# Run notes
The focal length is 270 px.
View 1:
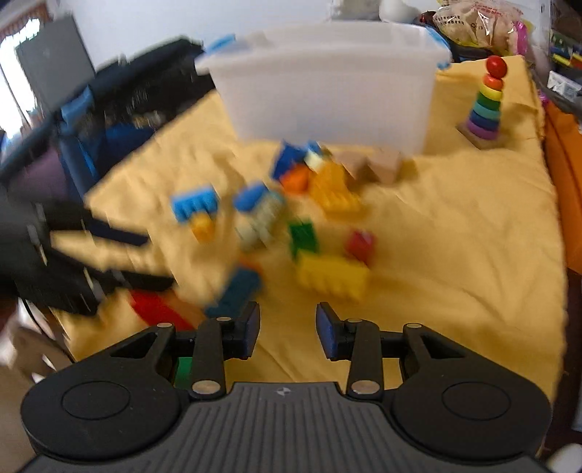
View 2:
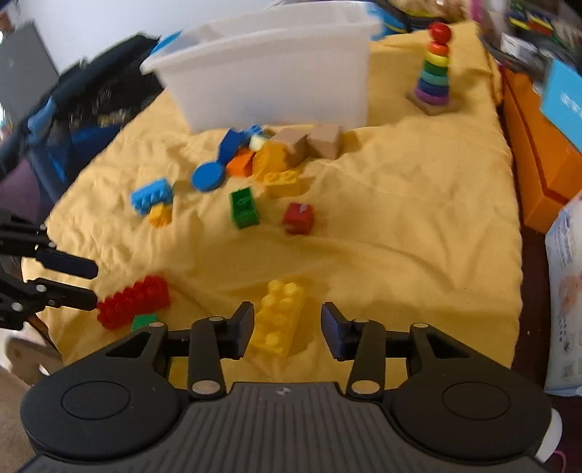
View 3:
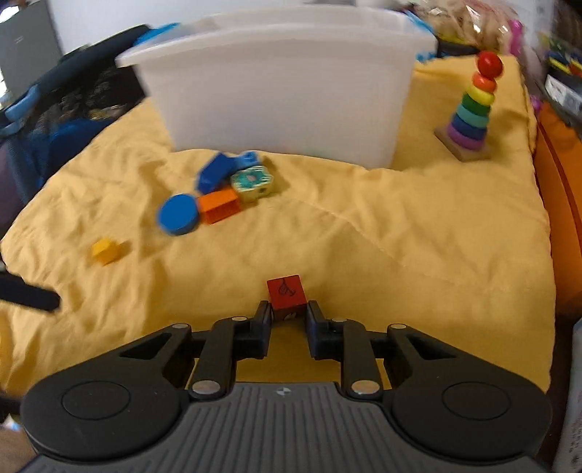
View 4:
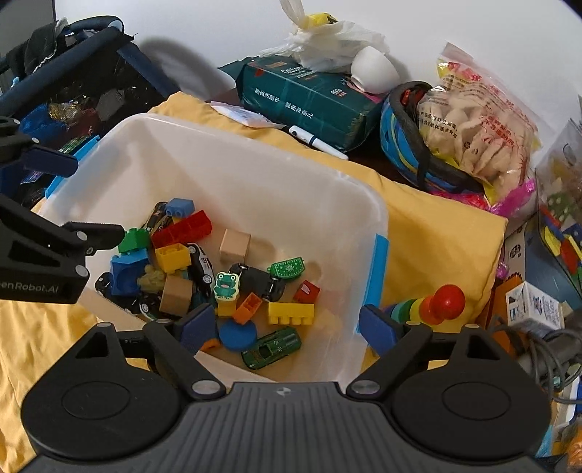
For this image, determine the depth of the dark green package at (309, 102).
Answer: Depth: 41.0 cm.
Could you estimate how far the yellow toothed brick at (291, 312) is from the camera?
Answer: Somewhere near 26.4 cm.
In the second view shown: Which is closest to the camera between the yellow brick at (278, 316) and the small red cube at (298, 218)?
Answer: The yellow brick.
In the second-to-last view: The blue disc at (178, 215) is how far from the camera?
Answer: Maybe 20.6 cm.
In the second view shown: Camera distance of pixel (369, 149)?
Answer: Approximately 25.7 cm.
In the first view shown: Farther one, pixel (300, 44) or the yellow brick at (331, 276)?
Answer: The more distant is pixel (300, 44).
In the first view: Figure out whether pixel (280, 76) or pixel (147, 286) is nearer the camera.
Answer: Should be pixel (147, 286).
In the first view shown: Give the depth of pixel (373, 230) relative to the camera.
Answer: Its depth is about 21.8 cm.
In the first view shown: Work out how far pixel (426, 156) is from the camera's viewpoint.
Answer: Estimated at 26.1 cm.
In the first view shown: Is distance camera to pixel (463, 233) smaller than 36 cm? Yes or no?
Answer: Yes
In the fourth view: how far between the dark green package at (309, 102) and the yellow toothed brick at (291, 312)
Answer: Roughly 34.2 cm in a straight line.
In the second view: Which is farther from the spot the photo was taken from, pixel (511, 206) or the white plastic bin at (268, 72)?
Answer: My answer is the white plastic bin at (268, 72).
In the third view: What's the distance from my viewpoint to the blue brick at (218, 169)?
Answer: 20.6 cm or so.
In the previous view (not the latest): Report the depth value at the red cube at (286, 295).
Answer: Roughly 13.4 cm from the viewpoint.
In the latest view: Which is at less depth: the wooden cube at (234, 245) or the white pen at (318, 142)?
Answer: It looks like the wooden cube is nearer.
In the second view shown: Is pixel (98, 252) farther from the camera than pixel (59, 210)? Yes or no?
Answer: No
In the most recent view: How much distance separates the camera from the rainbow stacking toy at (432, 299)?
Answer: 21.1 cm or so.
